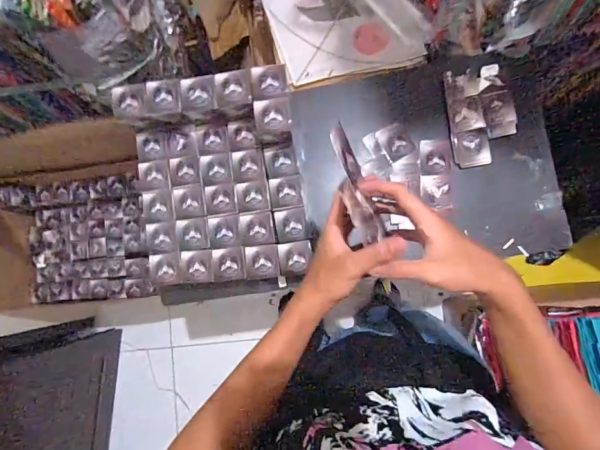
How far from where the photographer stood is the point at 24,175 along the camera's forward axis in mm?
1084

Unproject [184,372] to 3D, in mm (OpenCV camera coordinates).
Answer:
(-455, 582, 1458)

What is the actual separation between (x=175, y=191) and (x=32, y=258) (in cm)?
77.0

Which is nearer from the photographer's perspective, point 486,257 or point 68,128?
point 486,257

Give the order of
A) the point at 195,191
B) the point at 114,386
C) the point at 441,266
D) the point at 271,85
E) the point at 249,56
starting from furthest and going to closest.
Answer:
the point at 114,386
the point at 249,56
the point at 195,191
the point at 271,85
the point at 441,266

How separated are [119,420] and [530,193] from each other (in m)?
1.598

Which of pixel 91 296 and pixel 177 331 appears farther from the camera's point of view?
pixel 177 331

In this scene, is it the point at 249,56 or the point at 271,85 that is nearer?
the point at 271,85

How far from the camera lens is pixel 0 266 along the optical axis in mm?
1085

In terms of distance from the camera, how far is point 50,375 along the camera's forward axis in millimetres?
1238

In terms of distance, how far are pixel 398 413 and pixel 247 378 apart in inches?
5.81

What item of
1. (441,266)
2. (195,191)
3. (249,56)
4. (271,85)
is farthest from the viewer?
(249,56)

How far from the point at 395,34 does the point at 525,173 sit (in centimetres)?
42.3

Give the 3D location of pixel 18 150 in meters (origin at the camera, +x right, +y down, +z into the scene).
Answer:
(-0.812, -0.216, 1.055)

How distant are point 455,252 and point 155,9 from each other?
0.680 meters

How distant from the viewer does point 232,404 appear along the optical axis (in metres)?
0.369

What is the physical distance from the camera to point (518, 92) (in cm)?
70.3

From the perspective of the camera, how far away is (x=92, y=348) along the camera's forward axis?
1381mm

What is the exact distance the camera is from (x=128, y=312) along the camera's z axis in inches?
57.96

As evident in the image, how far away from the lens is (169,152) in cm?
70.9

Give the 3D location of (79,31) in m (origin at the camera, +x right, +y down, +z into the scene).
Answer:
(-0.324, -0.284, 0.540)

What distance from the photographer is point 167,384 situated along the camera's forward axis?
145.0 centimetres

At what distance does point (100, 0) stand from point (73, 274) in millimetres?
925
